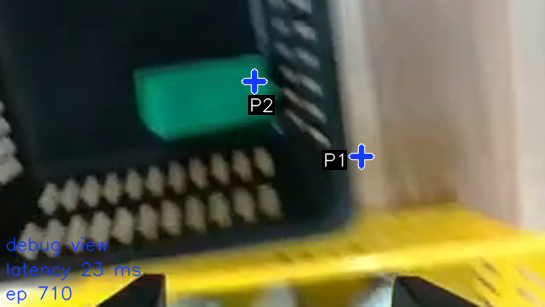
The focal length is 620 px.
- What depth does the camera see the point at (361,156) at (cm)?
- 21.1 centimetres
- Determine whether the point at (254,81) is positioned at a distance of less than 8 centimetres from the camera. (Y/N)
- N
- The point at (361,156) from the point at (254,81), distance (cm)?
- 4.9 centimetres
